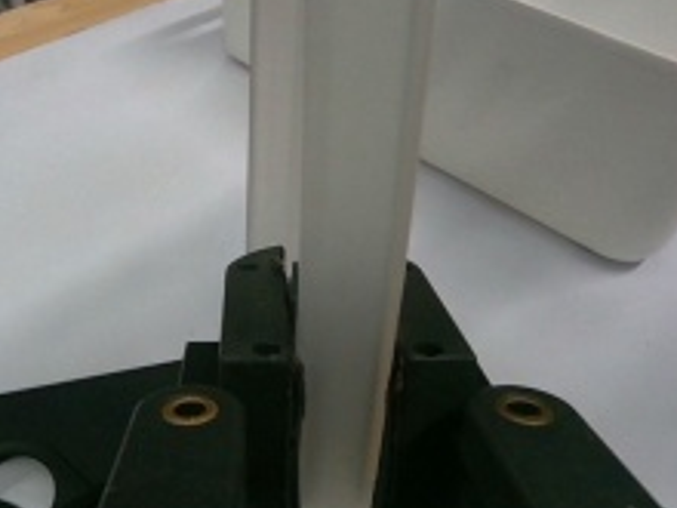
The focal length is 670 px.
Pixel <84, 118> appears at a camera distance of 0.348 meters.
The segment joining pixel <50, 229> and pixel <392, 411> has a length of 0.245 meters.
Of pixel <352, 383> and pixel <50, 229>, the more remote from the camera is pixel <50, 229>.
